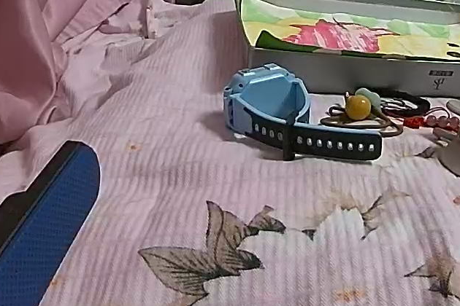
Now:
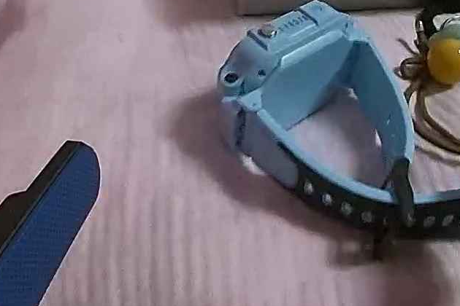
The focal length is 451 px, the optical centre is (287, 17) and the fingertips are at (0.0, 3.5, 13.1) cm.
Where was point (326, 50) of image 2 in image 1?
[274, 81]
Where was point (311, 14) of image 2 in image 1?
[269, 67]
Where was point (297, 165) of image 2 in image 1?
[253, 118]
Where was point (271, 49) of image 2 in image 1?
[246, 76]
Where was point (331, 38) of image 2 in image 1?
[277, 77]
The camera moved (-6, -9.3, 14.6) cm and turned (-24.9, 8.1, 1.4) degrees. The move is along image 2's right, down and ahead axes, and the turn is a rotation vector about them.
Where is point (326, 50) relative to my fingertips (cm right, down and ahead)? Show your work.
Match in image 1: (274, 81)
Lens distortion: small
Corrected for the turn = (274, 81) rotated by (24.9, -8.1, -1.4) degrees = (206, -119)
Disparity in y = -119 − 50 = -169 px
Pixels from centre = -119 − 17 = -136 px
Depth = (focal length × move down − pixels from centre × move ahead) / disparity = (451 × (-9.3) − (-136) × 14.6) / (-169) = (-4194.3 − (-1985.6)) / (-169) = -2208.7 / (-169) = 13.1 cm
Right of the camera = (x − centre x) × depth / focal length = (326 − 287) × 13.1 / 451 = 1.1 cm
Down from the camera = (y − centre y) × depth / focal length = (50 − 17) × 13.1 / 451 = 1.0 cm
Offset = (right, down, depth) − fingertips = (1.1, 1.0, 13.1) − (0.0, 3.5, 13.1) = (1.1, -2.5, 0.0) cm
If I closed now, would that point be between the fingertips? no
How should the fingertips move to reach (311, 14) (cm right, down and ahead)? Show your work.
Match in image 1: (269, 67)
Lens distortion: small
Corrected for the turn = (269, 67) rotated by (24.9, -8.1, -1.4) degrees = (200, -134)
Disparity in y = -134 − 14 = -148 px
Pixels from centre = -134 − 17 = -151 px
Depth = (focal length × move down − pixels from centre × move ahead) / disparity = (451 × (-9.3) − (-151) × 14.6) / (-148) = (-4194.3 − (-2204.6)) / (-148) = -1989.7 / (-148) = 13.4 cm
Right of the camera = (x − centre x) × depth / focal length = (311 − 287) × 13.4 / 451 = 0.7 cm
Down from the camera = (y − centre y) × depth / focal length = (14 − 17) × 13.4 / 451 = -0.1 cm
Offset = (right, down, depth) − fingertips = (0.7, -0.1, 13.4) − (0.0, 3.5, 13.1) = (0.7, -3.6, 0.3) cm
If I closed now, would that point be between the fingertips? no
